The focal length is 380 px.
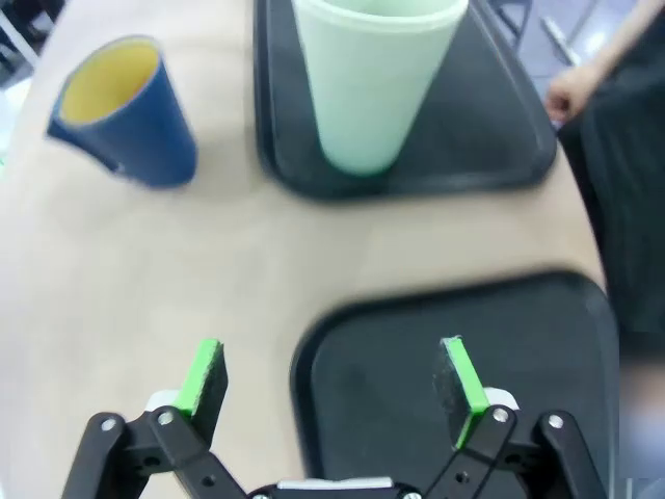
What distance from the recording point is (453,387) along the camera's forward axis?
112mm

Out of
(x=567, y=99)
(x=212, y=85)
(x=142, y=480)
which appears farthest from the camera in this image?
(x=567, y=99)

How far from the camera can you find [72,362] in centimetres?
25.3

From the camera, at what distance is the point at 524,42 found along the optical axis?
1.495m

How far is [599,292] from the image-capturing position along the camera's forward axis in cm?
25.5

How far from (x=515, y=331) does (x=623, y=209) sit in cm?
15.9

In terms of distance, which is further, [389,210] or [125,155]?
[389,210]

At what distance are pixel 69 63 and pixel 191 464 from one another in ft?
1.671

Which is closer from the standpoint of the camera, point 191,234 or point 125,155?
point 125,155

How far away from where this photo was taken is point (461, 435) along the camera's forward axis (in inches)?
3.87

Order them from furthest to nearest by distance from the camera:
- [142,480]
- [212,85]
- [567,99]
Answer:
[567,99]
[212,85]
[142,480]

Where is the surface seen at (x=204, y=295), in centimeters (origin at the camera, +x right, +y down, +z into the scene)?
(-9.7, 2.8, 26.9)

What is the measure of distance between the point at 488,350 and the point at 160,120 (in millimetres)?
277

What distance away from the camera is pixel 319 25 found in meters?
0.146

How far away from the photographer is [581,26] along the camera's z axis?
1.328 m

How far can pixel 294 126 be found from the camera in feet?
0.997

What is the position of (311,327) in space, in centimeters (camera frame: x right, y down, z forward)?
(-1.5, 4.7, 25.2)

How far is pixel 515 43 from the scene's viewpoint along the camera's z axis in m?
1.367

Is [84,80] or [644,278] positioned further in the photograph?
[644,278]

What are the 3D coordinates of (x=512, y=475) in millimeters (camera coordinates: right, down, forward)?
(135, 164, 228)

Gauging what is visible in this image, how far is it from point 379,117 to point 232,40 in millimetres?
242

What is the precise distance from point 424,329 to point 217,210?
0.597 ft

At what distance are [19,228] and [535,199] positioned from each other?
0.496 m
